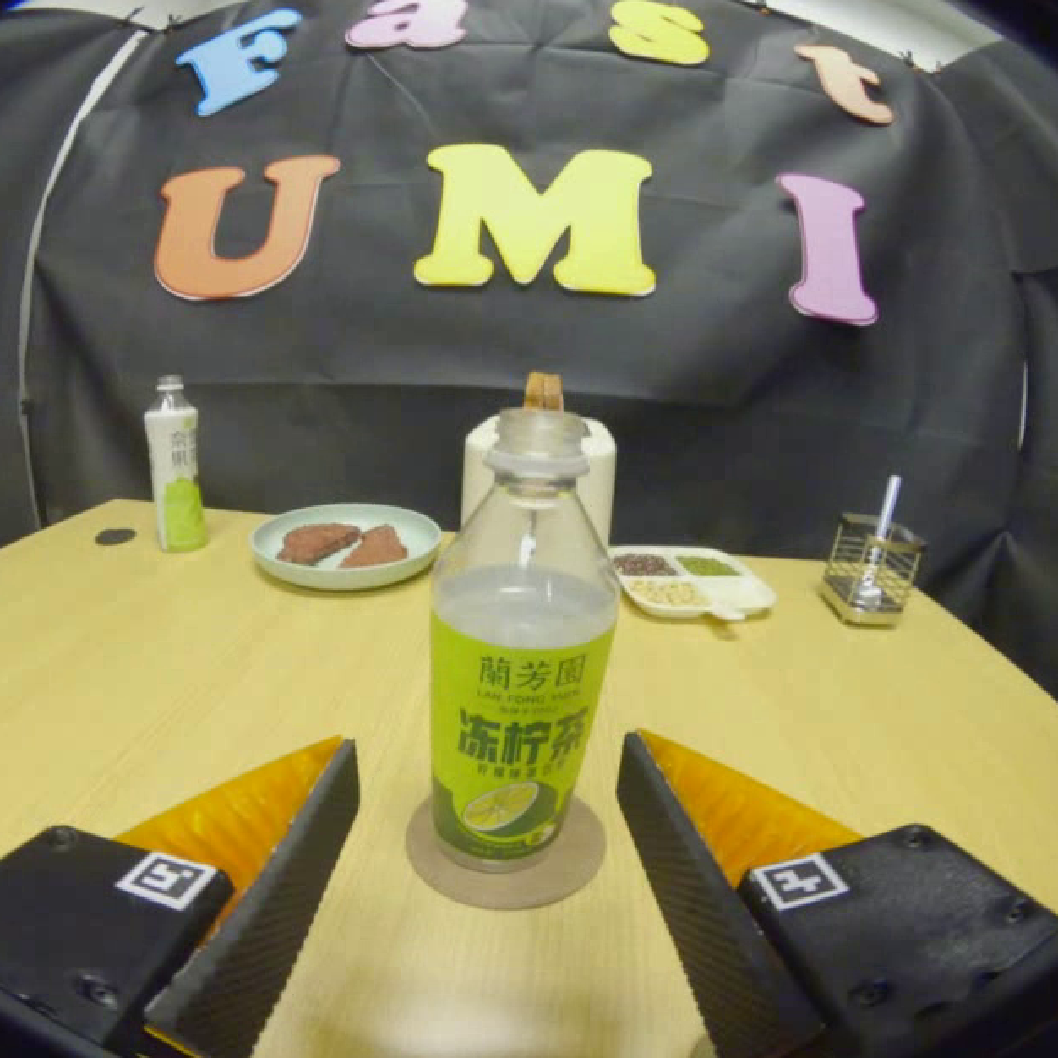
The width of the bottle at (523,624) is 0.052 metres.
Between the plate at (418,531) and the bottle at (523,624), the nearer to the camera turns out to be the bottle.
